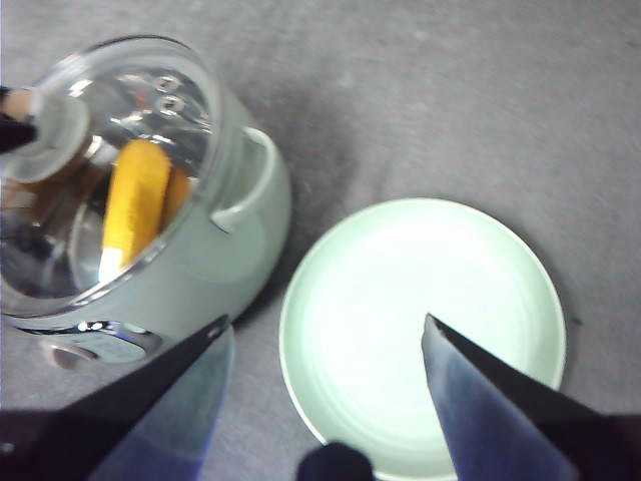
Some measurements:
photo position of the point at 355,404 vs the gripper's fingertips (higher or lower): lower
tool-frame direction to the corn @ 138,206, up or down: down
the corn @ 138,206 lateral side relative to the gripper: left
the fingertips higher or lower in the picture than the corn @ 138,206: lower
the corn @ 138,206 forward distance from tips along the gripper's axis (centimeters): 25.0
